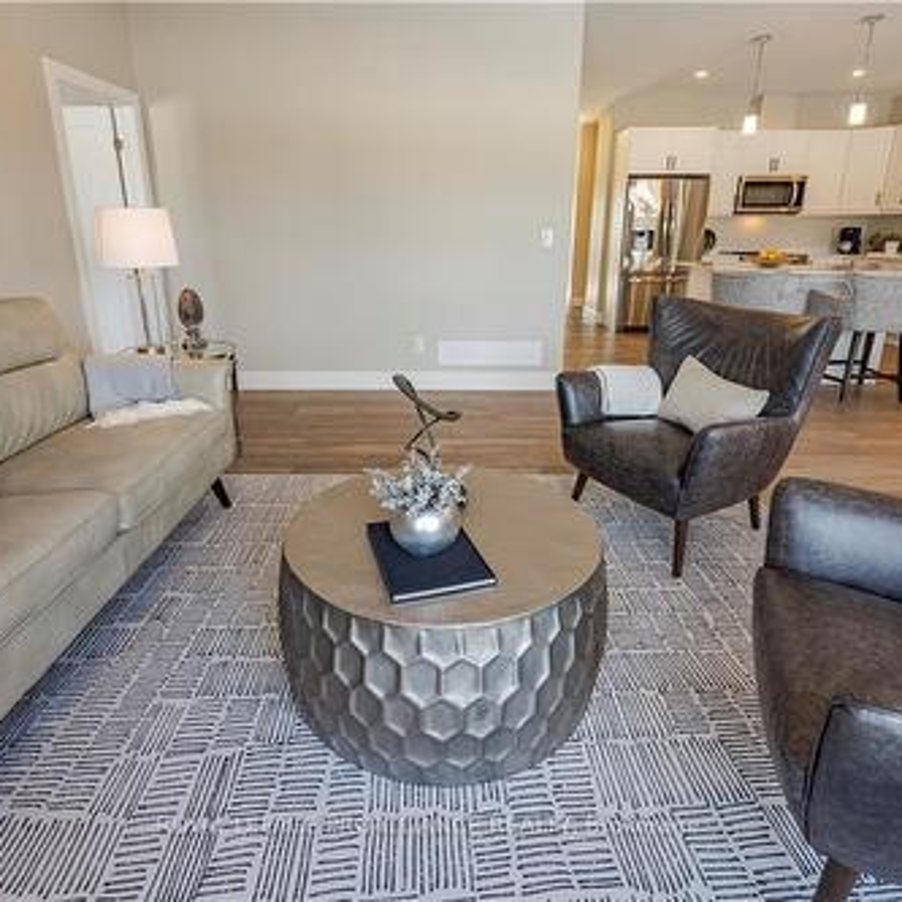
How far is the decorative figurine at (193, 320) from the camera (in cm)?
337.1
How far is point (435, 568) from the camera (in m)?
1.421
